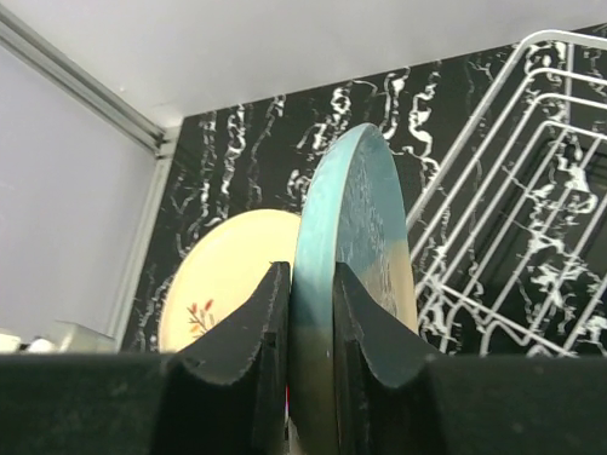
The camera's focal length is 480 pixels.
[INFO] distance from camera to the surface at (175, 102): 70.7 centimetres
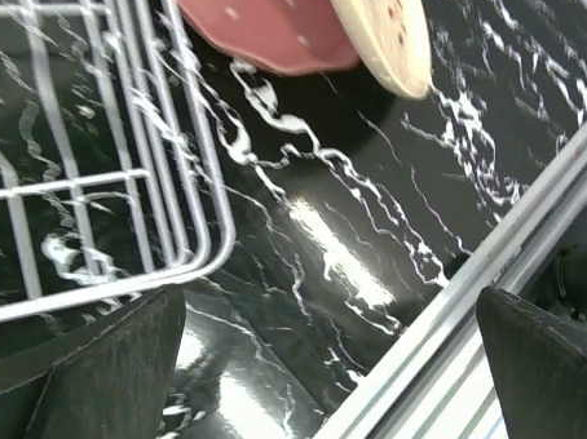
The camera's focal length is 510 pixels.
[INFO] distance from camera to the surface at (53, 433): 8.2 centimetres
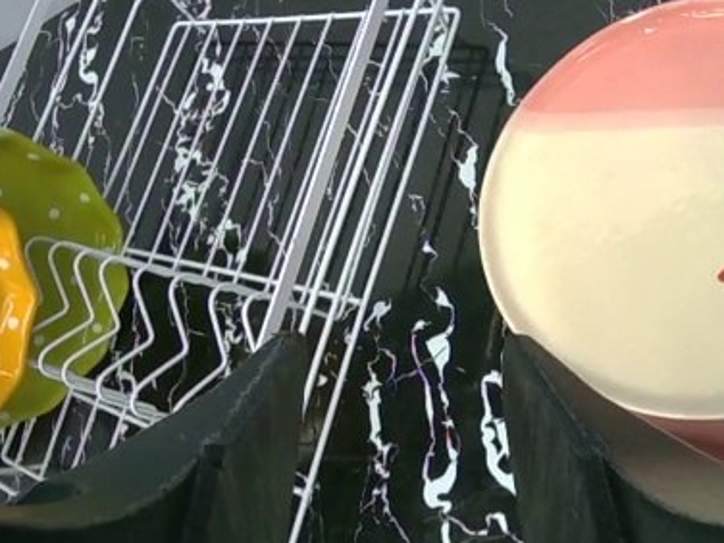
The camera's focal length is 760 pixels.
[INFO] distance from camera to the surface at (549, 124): 38.4 centimetres
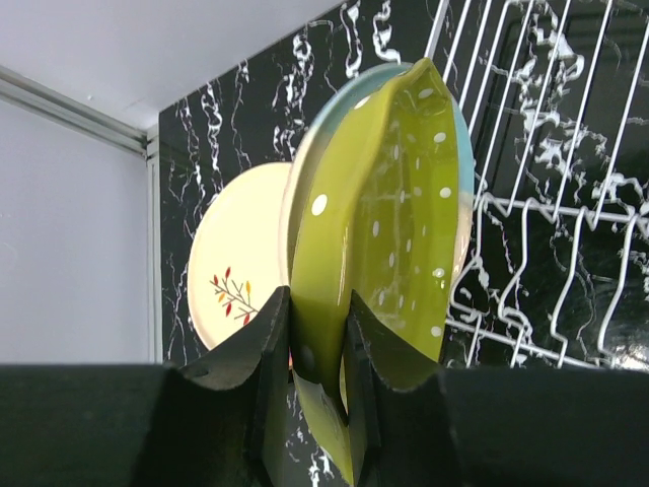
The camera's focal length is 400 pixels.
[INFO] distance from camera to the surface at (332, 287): 11.6 centimetres
